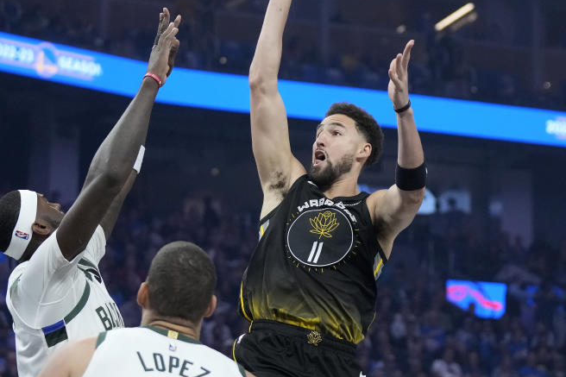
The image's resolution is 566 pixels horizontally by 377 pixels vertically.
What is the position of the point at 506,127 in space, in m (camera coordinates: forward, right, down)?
(23.71, 5.01, -1.38)

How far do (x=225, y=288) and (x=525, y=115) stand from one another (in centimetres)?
954

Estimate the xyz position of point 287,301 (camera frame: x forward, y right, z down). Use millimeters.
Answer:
(4626, 21, 494)

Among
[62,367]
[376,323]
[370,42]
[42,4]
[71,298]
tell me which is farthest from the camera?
[370,42]

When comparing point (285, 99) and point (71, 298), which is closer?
point (71, 298)

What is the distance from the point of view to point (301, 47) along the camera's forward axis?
24245 millimetres

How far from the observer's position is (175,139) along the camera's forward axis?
24.3 m

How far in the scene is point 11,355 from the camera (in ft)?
44.8

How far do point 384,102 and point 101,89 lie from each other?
6.16m

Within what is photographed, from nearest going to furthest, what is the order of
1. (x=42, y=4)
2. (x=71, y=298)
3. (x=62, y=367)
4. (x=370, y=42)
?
(x=62, y=367) → (x=71, y=298) → (x=42, y=4) → (x=370, y=42)

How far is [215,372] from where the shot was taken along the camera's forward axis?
3.16 m

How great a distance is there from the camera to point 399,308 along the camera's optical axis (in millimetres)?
19307

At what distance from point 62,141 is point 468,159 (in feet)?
33.0

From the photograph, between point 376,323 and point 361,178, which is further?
point 361,178

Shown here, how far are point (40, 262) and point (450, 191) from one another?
22.9 m

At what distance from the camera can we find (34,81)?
20.1 meters

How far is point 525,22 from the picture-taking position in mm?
26973

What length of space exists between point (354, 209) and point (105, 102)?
56.4ft

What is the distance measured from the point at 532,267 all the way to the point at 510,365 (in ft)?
14.8

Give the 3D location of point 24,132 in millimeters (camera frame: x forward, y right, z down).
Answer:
(22065, -5421, -1176)

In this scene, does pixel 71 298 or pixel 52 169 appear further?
pixel 52 169

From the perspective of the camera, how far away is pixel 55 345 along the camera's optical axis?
4.32 metres

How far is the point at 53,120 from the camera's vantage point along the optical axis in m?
22.2
